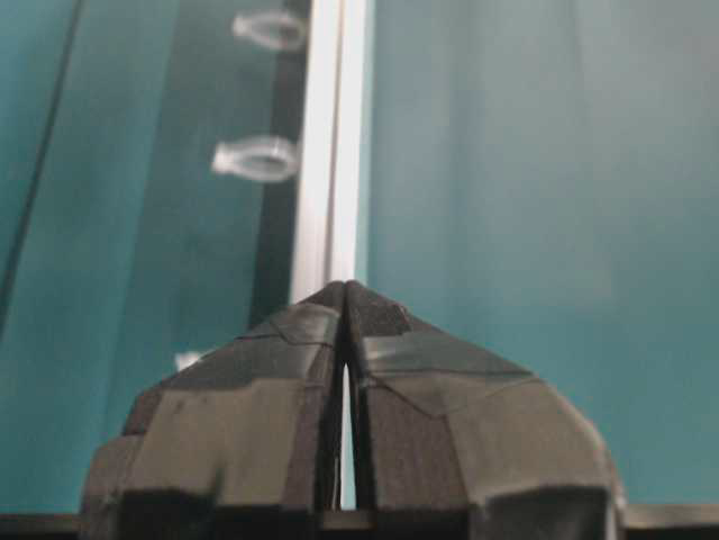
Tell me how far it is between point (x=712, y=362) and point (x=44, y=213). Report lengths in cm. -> 38.9
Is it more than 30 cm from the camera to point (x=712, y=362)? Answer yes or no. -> yes
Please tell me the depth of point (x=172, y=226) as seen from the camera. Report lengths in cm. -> 41.3
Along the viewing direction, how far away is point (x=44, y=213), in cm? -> 40.9
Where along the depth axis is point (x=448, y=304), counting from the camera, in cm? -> 40.7
